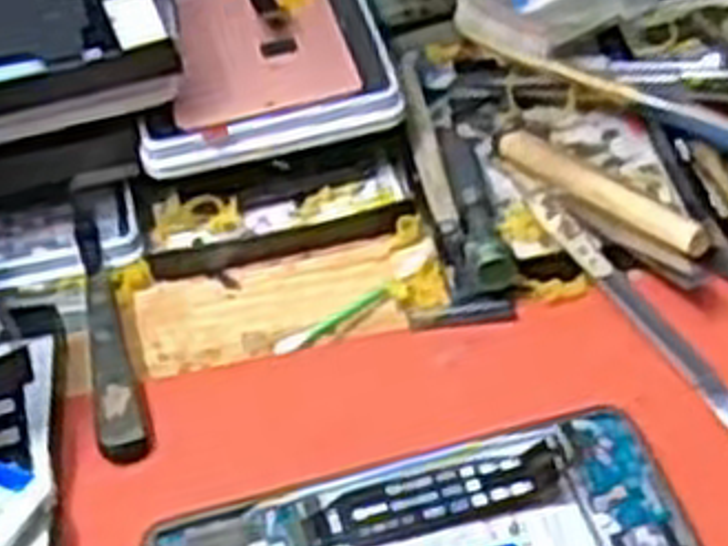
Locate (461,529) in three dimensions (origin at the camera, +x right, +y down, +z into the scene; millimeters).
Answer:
(29, 77, 480)

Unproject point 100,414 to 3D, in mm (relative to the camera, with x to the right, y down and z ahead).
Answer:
(-87, 47, 533)

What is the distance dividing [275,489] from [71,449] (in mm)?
71

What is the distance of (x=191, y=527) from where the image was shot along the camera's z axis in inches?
19.58

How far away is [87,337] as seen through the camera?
56.3 cm

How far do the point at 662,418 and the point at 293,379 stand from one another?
0.412ft

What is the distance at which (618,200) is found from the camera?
1.881 ft

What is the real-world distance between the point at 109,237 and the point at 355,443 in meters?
0.147

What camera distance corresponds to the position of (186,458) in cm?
52.1

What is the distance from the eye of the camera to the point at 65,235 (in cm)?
60.7

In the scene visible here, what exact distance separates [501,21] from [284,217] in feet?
0.376

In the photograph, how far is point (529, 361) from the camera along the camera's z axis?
53.8 cm

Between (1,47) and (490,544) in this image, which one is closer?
(490,544)

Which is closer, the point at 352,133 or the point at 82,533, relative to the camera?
the point at 82,533

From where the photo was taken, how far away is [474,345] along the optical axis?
21.71 inches

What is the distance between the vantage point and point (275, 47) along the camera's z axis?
62.6 cm

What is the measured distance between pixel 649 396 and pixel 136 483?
167 millimetres

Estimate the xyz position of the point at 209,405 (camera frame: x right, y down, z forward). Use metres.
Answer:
(-0.052, 0.045, 0.543)

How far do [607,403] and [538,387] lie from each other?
24 mm

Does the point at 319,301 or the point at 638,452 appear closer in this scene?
the point at 638,452

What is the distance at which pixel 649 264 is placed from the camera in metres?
0.560
